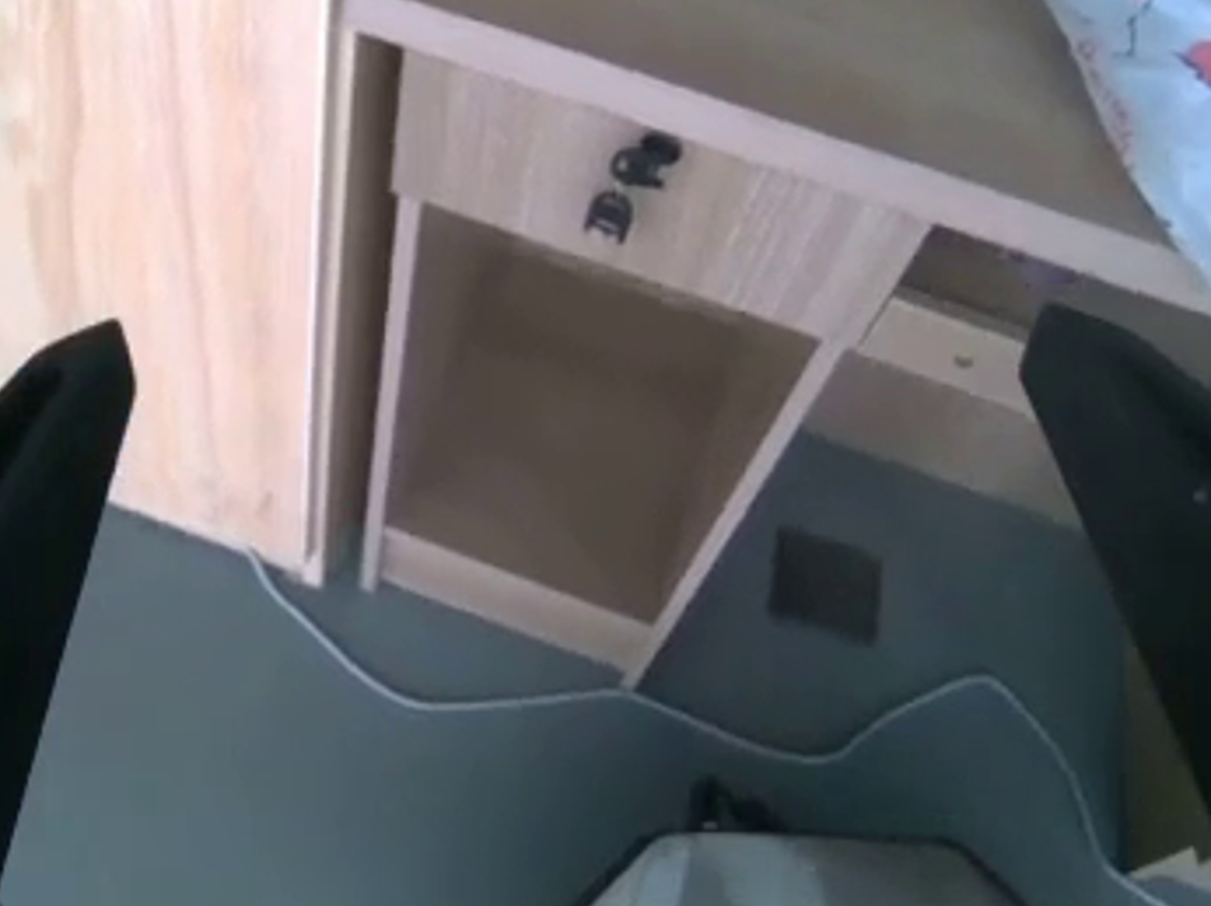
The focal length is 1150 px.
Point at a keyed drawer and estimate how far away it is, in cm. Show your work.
Position in the image: (523, 159)
Edge pixels: (402, 121), (860, 274)
Apparent span = sqrt((860 - 402)^2 + (274 - 121)^2) = 483 px
True span ≈ 26.3 cm
Distance from the camera = focal length * true span / apparent span = 1150 * 26.3 / 483 = 62.6 cm
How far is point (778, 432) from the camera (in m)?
0.752
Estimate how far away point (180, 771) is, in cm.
99.5
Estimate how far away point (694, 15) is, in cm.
58.3
